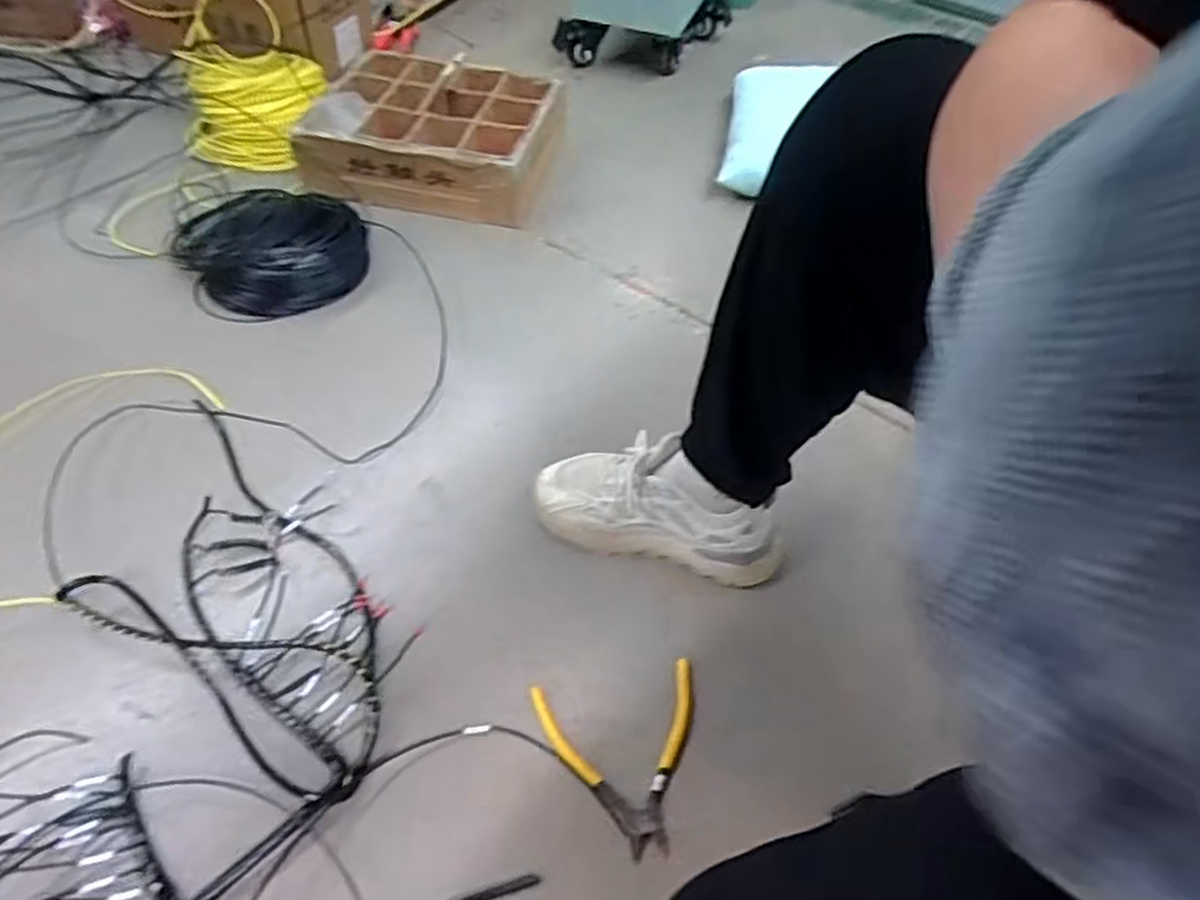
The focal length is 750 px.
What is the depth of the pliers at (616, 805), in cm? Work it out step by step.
Edge pixels: (532, 686), (664, 852)
Physical span across the view ≈ 17.7 cm
Span in the image = √((664 − 532)² + (852 − 686)²) = 212 px
Distance = focal length × physical span ÷ span in the image = 750 × 17.7 ÷ 212 = 62.6 cm
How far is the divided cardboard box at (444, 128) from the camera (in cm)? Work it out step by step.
Edge pixels: (302, 117), (552, 159)
Physical span across the view ≈ 37.9 cm
Span in the image = √((552 − 302)² + (159 − 117)²) = 254 px
Distance = focal length × physical span ÷ span in the image = 750 × 37.9 ÷ 254 = 111.9 cm
